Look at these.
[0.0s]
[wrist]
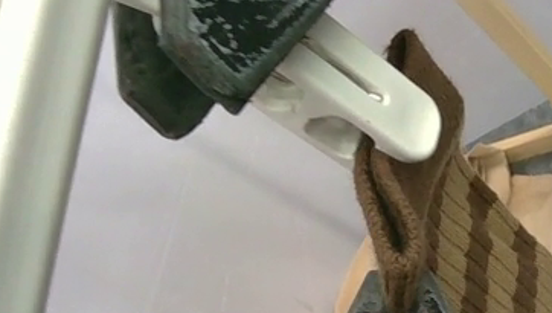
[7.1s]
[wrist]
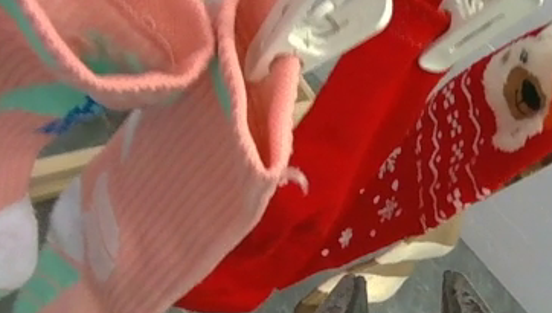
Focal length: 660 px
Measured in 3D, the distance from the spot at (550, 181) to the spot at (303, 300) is 33.7 centimetres.
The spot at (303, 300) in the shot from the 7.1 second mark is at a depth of 55.9 centimetres.
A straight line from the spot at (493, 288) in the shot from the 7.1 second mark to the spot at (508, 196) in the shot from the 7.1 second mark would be 11.0 centimetres long.
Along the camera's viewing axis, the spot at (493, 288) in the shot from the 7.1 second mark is 73.2 centimetres out.
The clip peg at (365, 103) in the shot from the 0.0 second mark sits 12.2 centimetres from the camera.
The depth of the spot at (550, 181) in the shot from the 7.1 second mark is 70.9 centimetres.
